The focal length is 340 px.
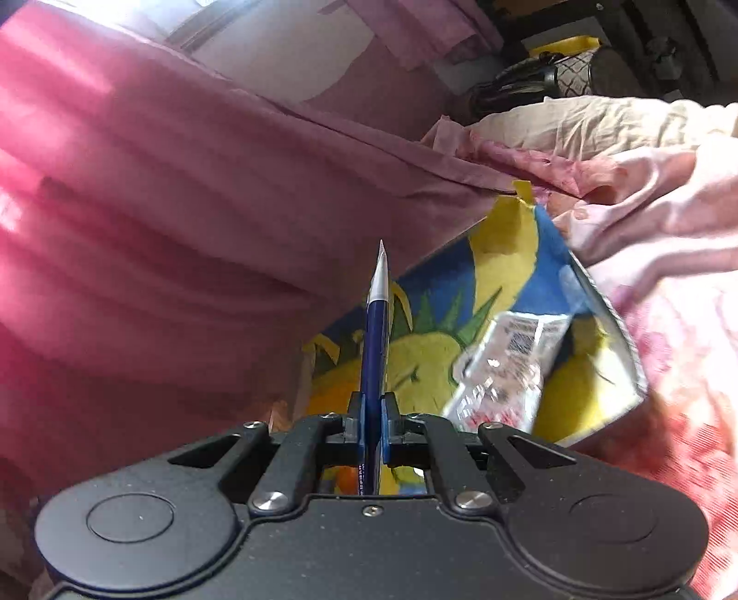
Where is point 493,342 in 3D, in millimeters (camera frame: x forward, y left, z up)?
(265, -97, -20)

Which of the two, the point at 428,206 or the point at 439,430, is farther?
the point at 428,206

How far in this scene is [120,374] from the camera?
17.33 inches

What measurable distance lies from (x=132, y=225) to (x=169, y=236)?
0.296 ft

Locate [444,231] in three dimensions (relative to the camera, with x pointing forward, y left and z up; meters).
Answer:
(0.463, -0.099, 0.120)

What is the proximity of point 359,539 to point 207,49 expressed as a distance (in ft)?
2.329

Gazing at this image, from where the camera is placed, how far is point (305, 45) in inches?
19.26

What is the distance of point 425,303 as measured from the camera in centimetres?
37.5

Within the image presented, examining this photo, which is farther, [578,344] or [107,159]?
[107,159]

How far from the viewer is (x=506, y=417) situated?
0.200m

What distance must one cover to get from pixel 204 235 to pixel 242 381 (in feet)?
0.784

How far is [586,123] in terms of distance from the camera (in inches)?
10.71

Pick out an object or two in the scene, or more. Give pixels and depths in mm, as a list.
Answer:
- white label (508, 369): 239 mm

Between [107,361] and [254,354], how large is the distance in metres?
0.251

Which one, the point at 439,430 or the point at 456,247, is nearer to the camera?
the point at 439,430

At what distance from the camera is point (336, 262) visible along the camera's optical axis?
56.2cm

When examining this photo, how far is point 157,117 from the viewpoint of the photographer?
0.393 metres

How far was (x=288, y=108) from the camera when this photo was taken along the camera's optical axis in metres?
0.409
